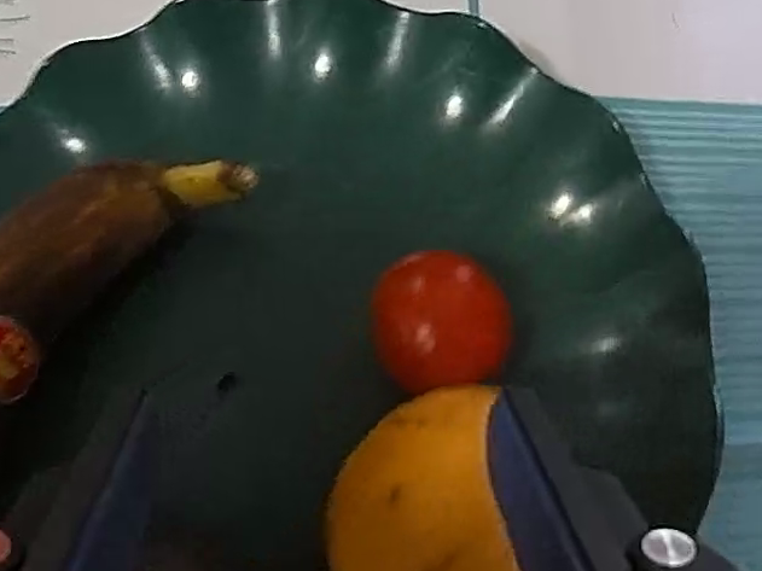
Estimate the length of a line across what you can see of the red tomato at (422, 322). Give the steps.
Real size: about 3.4 cm
Edges: (372, 331), (510, 308)
Size in pixels = sqrt((510 - 372)^2 + (331 - 308)^2) = 140 px
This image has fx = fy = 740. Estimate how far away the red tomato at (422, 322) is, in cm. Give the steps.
Depth = focal length * real size / size in pixels = 740 * 3.4 / 140 = 18.0 cm
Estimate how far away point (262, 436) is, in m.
0.184
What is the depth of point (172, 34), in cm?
23.1
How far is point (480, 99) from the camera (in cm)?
20.6
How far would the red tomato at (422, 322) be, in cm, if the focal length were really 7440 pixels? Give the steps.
Depth = focal length * real size / size in pixels = 7440 * 3.4 / 140 = 180.7 cm
